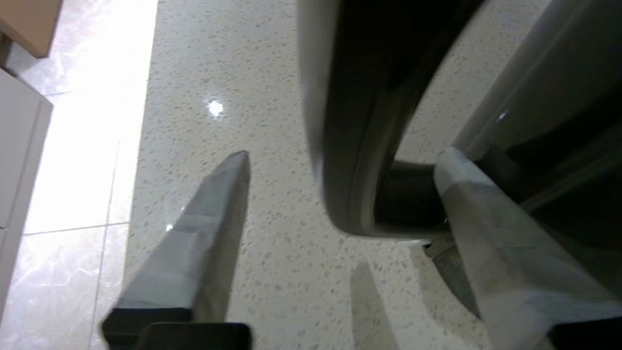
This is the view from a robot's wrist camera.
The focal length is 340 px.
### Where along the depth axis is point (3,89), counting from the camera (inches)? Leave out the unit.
51.0

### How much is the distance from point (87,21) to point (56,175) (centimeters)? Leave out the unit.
85.6

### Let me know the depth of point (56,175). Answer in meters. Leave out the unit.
1.376

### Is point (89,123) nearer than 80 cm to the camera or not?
Nope.

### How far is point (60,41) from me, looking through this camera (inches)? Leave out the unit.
66.0

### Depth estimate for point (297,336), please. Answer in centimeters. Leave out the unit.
20.2

